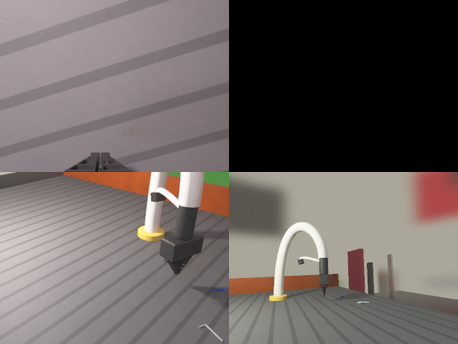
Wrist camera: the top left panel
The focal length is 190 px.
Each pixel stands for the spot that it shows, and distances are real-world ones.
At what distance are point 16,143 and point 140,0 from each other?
0.191m

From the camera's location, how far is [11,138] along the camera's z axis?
0.656ft

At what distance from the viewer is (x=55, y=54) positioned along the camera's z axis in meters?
0.179

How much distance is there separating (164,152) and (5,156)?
173 millimetres

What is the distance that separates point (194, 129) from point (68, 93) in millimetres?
136

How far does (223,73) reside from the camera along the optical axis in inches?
7.29

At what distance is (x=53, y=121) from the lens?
19.6 cm

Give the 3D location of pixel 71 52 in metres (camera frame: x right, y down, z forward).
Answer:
(-0.040, -0.032, 0.178)

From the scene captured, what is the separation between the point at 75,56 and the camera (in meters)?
0.179

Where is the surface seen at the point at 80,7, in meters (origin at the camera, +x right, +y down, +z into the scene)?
(-0.031, -0.070, 0.168)

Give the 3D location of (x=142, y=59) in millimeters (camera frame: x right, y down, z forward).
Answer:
(27, -25, 181)

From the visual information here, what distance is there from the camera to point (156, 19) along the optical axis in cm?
17.2

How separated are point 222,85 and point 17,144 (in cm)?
22.0

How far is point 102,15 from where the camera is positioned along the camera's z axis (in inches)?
6.70

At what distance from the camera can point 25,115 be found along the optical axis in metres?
0.193

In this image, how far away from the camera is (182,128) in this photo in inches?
7.85

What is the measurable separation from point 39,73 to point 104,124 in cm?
8.3

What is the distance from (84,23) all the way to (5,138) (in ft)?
0.481

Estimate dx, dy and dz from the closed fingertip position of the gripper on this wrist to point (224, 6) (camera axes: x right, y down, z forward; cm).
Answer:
(11.1, -13.4, -0.4)
